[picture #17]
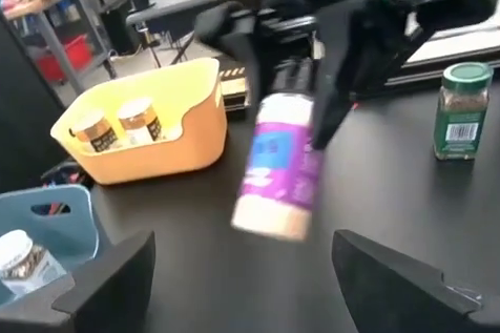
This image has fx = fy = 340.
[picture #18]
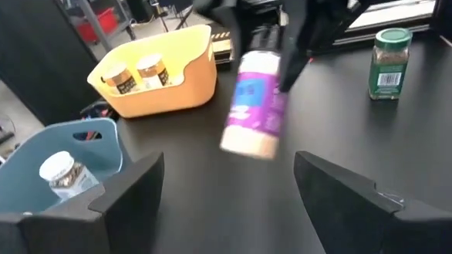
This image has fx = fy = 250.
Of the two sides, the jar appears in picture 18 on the right.
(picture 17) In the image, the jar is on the right.
